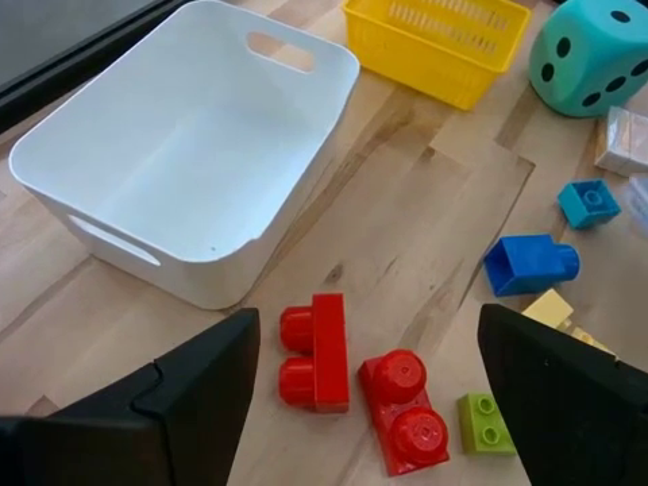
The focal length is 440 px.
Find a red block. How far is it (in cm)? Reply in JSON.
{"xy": [409, 424], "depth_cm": 22.7}
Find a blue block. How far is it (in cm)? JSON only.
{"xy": [529, 262], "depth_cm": 29.1}
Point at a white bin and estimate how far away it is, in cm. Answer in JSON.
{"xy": [172, 162], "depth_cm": 33.6}
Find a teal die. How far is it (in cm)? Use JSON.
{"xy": [598, 53], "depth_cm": 36.7}
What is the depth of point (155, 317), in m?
0.28
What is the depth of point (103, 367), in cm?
25.8
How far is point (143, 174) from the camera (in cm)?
32.6
